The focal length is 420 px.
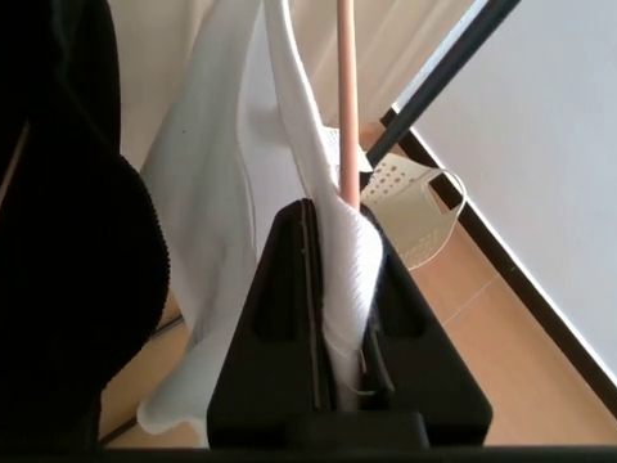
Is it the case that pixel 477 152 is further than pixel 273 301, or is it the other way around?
pixel 477 152

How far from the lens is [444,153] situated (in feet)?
5.051

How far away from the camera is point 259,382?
0.253ft

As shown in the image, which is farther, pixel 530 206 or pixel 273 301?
pixel 530 206

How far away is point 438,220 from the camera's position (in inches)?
49.06

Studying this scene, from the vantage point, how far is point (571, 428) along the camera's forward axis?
4.350 ft

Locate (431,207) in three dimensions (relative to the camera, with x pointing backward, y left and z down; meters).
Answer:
(-1.283, -0.373, -0.072)

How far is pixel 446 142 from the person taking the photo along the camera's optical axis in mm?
1510

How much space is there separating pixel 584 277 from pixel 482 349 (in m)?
0.389

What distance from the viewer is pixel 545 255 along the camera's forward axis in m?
1.407

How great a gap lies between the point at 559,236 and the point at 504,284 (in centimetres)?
28.7

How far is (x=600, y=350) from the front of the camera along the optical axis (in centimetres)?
138.6

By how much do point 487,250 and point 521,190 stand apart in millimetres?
267

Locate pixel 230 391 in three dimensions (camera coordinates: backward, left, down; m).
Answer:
(-0.075, 0.014, 0.029)

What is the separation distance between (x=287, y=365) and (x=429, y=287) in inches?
57.11

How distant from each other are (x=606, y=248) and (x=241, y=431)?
148.2 centimetres

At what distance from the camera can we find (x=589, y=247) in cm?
128.6

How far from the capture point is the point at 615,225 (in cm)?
120.6

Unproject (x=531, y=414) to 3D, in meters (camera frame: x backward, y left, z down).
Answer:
(-1.313, -0.698, 0.576)

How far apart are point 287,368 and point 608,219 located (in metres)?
1.427

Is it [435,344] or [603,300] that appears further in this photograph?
[603,300]
